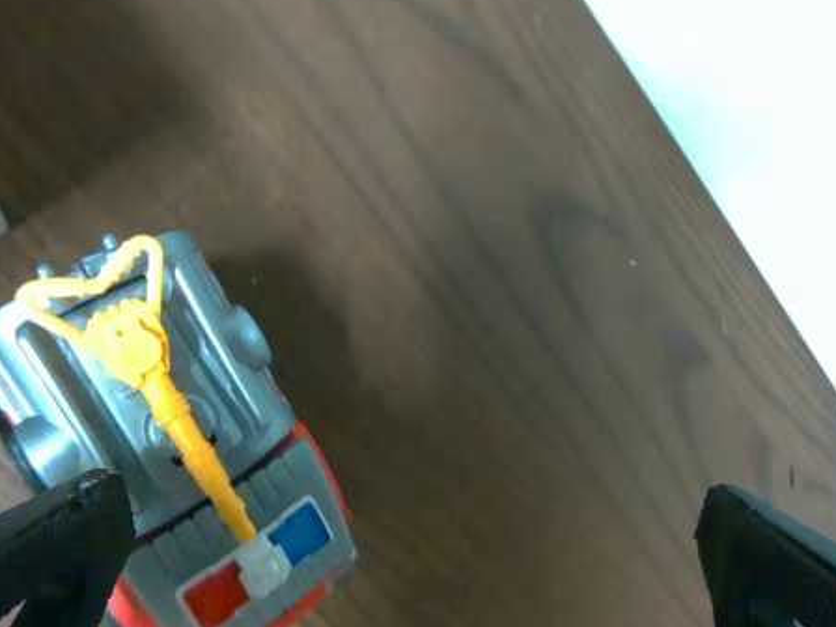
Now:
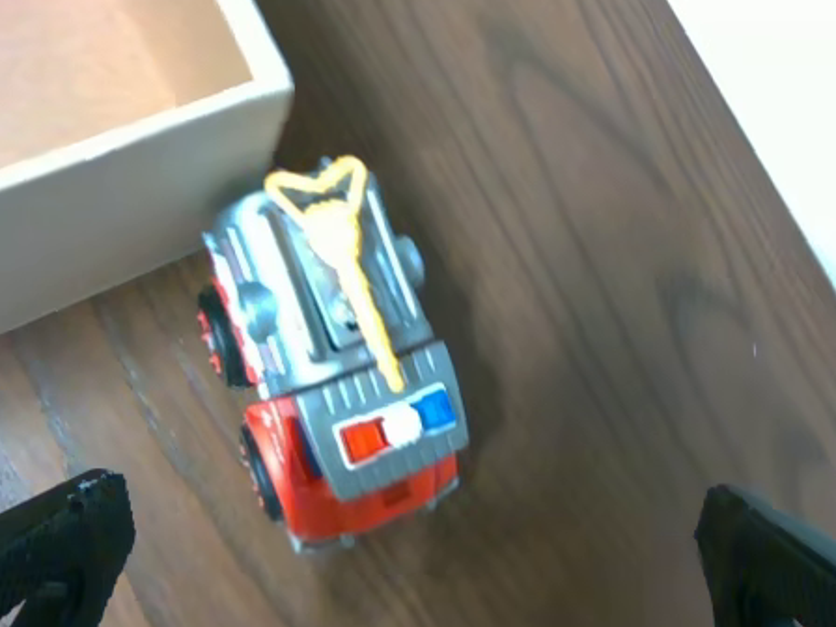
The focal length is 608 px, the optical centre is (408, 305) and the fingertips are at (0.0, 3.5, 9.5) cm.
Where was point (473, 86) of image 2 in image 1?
[281, 1]
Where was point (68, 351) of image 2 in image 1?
out of view
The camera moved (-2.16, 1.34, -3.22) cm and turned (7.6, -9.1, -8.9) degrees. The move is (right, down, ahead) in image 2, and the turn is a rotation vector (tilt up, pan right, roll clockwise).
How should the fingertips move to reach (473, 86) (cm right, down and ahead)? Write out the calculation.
Same point in image 1: (281, 1)
Lens distortion: small
Corrected for the turn = (281, 1) rotated by (-7.6, 9.1, 8.9) degrees = (422, 92)
Disparity in x = 422 - 473 = -51 px
Pixels from centre = 422 - 408 = 14 px
Depth = (focal length * move right - pixels from centre * move ahead) / disparity = (608 * (-2.16) - 14 * (-3.22)) / (-51) = (-1313.28 - (-45.08)) / (-51) = -1268.2 / (-51) = 24.9 cm
Right of the camera = (x - centre x) * depth / focal length = (473 - 408) * 24.9 / 608 = 2.7 cm
Down from the camera = (y - centre y) * depth / focal length = (86 - 305) * 24.9 / 608 = -9.0 cm
From the fingertips = (right, down, depth) - fingertips = (2.7, -9.0, 24.9) - (0.0, 3.5, 9.5) = (2.7, -12.5, 15.4) cm
Would closing now pinch that exact spot? no
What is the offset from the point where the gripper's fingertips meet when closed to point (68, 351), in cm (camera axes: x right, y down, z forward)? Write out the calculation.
Same point in image 1: out of view, so can't triangulate
Depth ≈ 18.7 cm
Right of the camera = (x - centre x) * depth / focal length = (68 - 408) * 18.7 / 608 = -10.5 cm
Down from the camera = (y - centre y) * depth / focal length = (351 - 305) * 18.7 / 608 = 1.4 cm
From the fingertips = (right, down, depth) - fingertips = (-10.5, 1.4, 18.7) - (0.0, 3.5, 9.5) = (-10.5, -2.1, 9.2) cm
Would closing now pinch that exact spot? no
